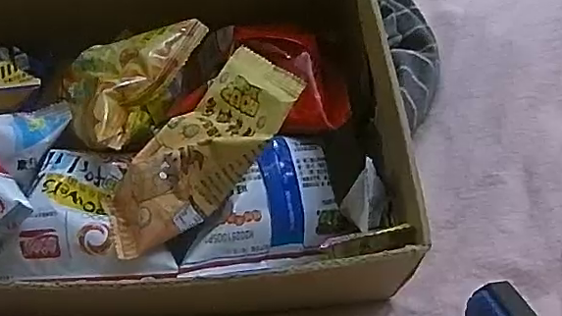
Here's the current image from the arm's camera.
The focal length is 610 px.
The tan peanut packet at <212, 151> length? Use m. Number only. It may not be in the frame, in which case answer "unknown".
0.107
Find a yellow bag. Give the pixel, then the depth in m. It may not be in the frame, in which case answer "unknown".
<133, 82>, 0.302 metres
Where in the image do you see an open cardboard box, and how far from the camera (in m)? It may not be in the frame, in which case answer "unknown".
<143, 298>, 0.241 metres
